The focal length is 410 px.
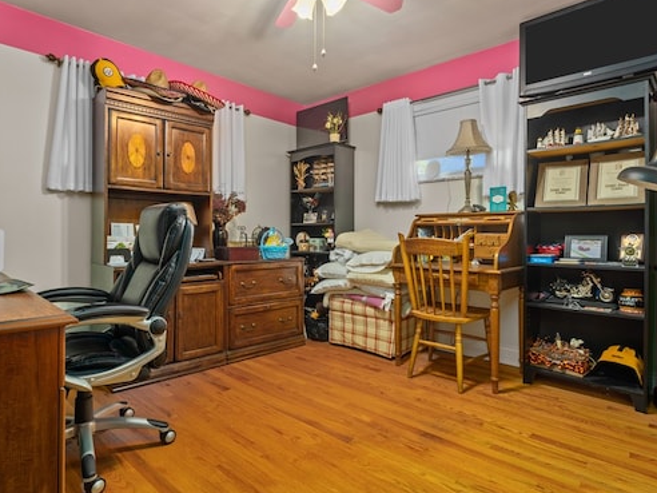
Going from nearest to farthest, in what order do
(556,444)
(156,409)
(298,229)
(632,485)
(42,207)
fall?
(632,485) → (556,444) → (156,409) → (42,207) → (298,229)

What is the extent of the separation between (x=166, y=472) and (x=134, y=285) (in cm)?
88

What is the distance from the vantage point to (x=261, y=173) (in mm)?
4305

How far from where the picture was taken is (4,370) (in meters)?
1.05

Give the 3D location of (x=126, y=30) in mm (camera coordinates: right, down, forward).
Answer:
(-1515, -1620, 3058)

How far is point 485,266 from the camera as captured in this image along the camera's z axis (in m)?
2.74

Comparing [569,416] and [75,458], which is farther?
[569,416]

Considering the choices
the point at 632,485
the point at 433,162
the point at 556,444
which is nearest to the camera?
the point at 632,485

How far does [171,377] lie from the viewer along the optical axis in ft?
9.44

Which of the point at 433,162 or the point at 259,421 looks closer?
the point at 259,421

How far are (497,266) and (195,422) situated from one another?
2.03 meters

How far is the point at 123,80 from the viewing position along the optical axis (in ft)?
9.84

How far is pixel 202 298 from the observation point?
310 cm

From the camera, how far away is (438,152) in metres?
3.63

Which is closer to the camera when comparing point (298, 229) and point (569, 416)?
point (569, 416)

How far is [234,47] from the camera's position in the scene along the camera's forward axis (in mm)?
3317

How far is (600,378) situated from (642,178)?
4.79 ft

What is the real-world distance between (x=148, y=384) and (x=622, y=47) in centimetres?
368

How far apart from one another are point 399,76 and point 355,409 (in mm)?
3016

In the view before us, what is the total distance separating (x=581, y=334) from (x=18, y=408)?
315 cm

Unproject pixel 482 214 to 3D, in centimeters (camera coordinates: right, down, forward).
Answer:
(114, -24, 304)

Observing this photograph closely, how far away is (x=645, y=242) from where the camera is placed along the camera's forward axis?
7.81 feet

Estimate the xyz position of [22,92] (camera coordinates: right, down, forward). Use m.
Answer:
(-2.14, -1.07, 2.85)
